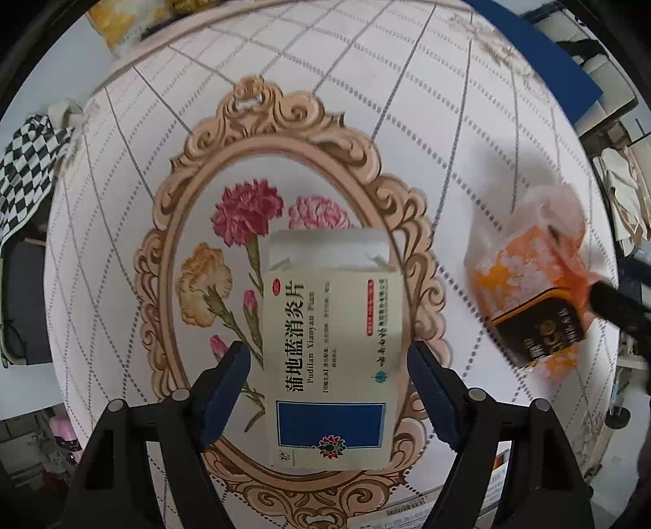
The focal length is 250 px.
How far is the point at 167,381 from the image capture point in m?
0.172

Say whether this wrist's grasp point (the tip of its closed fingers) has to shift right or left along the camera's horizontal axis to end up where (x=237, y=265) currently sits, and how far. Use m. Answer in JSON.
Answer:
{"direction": "left", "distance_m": 0.067}

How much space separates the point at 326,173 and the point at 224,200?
0.084m

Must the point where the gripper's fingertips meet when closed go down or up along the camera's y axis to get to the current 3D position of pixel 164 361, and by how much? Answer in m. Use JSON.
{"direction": "down", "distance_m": 0.039}

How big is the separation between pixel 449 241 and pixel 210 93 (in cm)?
28.2

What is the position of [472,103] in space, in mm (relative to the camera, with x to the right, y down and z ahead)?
(153, -185, 185)

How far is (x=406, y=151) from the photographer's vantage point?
0.181m

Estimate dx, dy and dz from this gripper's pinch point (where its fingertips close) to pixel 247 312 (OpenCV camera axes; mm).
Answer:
(-58, -9, 43)

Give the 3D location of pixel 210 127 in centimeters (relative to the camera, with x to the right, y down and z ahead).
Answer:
(-11.5, -14.4, 19.2)

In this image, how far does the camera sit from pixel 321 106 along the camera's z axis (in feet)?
0.619

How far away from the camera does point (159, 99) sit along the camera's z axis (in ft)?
0.663

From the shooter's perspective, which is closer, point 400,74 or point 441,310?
point 441,310

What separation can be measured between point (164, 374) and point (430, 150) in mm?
301

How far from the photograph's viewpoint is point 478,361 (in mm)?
155

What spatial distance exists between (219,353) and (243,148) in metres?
0.170

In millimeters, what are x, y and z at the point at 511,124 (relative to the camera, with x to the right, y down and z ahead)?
(202, -168, 182)

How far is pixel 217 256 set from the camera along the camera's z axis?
180mm

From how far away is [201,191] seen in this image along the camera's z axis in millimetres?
185

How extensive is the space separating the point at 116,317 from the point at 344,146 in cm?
26.6

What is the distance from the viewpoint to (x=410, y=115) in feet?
0.607

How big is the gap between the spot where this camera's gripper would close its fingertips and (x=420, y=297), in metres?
0.076

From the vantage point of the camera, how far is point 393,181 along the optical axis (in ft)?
0.584

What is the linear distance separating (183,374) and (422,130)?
11.58 inches

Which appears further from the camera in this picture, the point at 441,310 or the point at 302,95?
the point at 302,95
